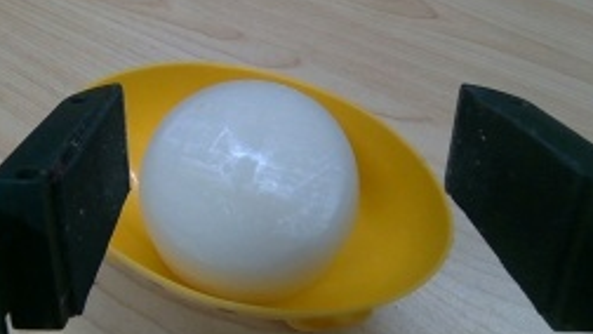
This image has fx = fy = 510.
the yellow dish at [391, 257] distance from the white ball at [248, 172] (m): 0.051
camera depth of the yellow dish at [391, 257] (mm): 152
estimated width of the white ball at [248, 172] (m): 0.064
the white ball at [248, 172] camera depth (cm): 14.5
